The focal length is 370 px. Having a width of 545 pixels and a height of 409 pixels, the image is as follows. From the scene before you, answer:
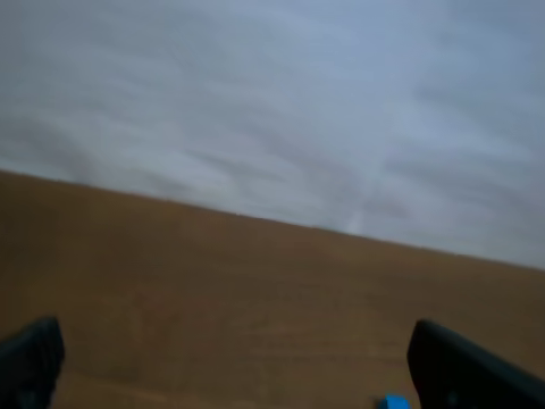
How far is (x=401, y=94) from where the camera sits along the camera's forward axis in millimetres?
626

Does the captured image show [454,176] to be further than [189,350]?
Yes

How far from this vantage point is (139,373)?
0.413m

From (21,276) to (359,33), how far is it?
60.4 centimetres

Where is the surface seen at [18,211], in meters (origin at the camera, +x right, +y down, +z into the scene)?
(-0.428, 0.012, 0.574)

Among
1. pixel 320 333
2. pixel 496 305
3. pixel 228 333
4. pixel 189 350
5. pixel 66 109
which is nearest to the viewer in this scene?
pixel 189 350

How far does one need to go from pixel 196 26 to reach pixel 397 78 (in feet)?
1.072

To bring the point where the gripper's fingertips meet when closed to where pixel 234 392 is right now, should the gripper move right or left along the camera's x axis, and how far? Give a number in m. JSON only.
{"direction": "left", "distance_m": 0.035}

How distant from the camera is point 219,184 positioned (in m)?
0.709

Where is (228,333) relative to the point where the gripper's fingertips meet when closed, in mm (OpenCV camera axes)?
(-50, 139, 401)

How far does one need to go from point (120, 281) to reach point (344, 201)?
0.442 m

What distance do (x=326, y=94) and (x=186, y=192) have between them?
1.037 ft

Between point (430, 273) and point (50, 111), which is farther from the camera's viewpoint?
point (430, 273)

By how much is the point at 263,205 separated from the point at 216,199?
9.6 centimetres

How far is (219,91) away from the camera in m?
0.606

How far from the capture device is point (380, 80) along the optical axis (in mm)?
611

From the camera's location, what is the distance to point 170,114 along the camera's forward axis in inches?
24.50

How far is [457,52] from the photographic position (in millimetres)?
593

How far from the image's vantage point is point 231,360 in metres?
0.462

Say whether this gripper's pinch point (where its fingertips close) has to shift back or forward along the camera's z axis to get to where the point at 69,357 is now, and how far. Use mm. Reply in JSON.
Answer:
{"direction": "forward", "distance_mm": 308}

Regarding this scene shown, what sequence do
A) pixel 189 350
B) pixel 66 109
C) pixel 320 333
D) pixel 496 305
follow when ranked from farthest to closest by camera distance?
pixel 496 305
pixel 66 109
pixel 320 333
pixel 189 350

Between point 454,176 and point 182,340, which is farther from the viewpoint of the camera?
point 454,176

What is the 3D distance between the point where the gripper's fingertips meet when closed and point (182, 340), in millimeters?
410

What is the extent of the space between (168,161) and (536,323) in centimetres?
71.9

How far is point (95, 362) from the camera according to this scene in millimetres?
408

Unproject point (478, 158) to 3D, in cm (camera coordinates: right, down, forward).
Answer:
(36.4, -8.2, 69.9)

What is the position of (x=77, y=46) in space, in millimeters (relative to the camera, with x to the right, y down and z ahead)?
(-306, -250, 546)
